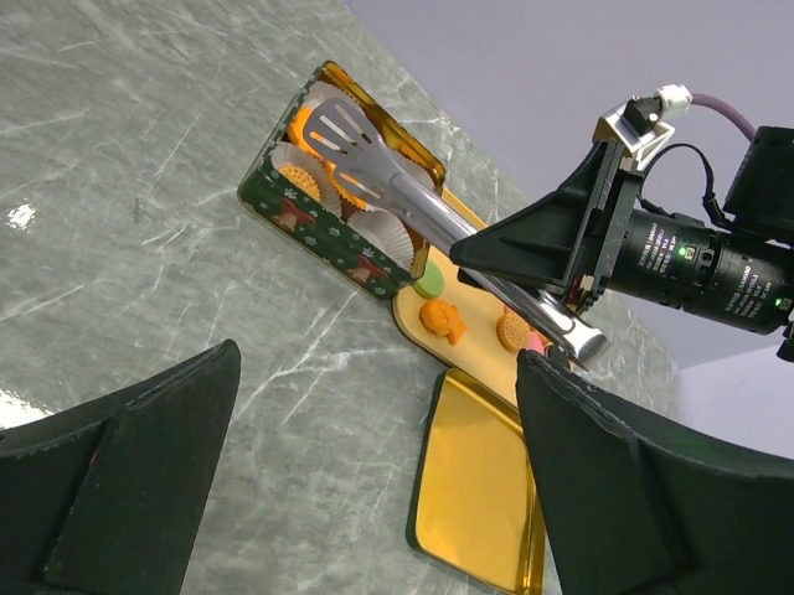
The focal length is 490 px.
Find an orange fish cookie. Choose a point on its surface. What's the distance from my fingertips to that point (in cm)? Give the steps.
Where the fingertips would meet: pixel (375, 358), depth: about 14.9 cm
Orange fish cookie: pixel (439, 316), depth: about 49.5 cm
Ahead = object depth - fingertip depth = 49.5 - 14.9 = 34.6 cm
Right of the fingertips: about 5.1 cm
Down from the fingertips: about -0.1 cm
Total distance = sqrt(ahead^2 + right^2 + down^2) = sqrt(34.6^2 + 5.1^2 + (-0.1)^2) = 35.0 cm
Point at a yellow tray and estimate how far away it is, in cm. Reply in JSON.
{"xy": [475, 520], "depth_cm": 45.5}
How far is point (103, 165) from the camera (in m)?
0.335
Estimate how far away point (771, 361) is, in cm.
89.8
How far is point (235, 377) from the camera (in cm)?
14.9
